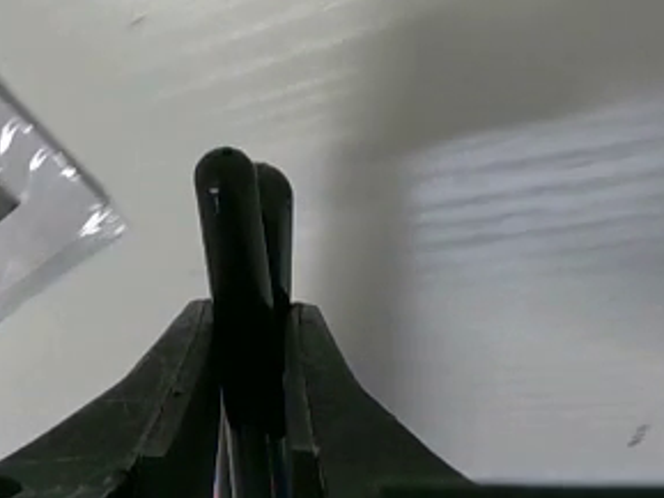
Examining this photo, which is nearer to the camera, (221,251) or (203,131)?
(221,251)

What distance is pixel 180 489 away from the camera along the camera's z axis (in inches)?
3.80

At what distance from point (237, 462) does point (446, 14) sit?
0.077 m

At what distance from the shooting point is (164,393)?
0.102 m

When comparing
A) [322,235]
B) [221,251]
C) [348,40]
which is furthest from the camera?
[322,235]

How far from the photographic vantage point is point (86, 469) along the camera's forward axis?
0.080m

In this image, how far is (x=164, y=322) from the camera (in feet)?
0.666

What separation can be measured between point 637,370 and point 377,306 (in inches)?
1.97

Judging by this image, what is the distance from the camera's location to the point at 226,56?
0.516 feet

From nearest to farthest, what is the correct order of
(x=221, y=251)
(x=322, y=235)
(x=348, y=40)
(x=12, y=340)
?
(x=221, y=251)
(x=348, y=40)
(x=322, y=235)
(x=12, y=340)

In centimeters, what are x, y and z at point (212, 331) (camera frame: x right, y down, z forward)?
(-1.7, 1.2, 13.0)

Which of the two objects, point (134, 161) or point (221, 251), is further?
point (134, 161)

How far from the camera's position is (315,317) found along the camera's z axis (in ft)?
0.445

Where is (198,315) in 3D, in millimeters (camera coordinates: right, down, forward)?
(-20, 10, 136)

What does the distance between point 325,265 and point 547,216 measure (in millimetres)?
45

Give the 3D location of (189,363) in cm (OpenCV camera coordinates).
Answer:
(-1.8, 1.4, 11.3)

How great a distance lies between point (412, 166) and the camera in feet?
0.524

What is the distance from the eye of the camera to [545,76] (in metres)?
0.143

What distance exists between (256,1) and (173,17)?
1.6 cm

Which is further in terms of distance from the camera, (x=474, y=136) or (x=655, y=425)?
(x=655, y=425)

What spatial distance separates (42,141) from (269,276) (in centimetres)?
7.5

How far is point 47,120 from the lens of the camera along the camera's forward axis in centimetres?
17.8
